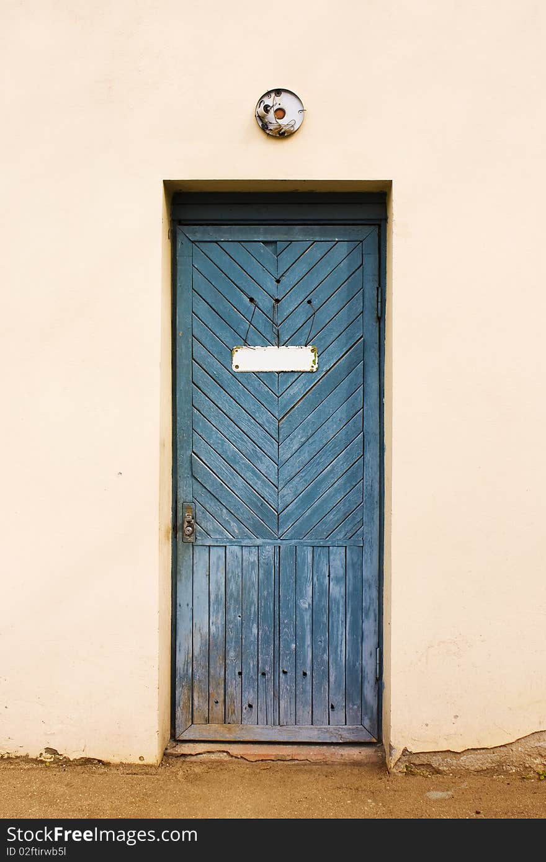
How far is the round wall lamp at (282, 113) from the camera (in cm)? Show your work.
Opposite edges: (254, 113), (304, 113)
Physical size ~ 22.6 cm
Apparent size = 304 - 254 = 50 px
Focal length ~ 620 px
Distance from the camera = focal length * physical size / apparent size = 620 * 22.6 / 50 = 280.2 cm
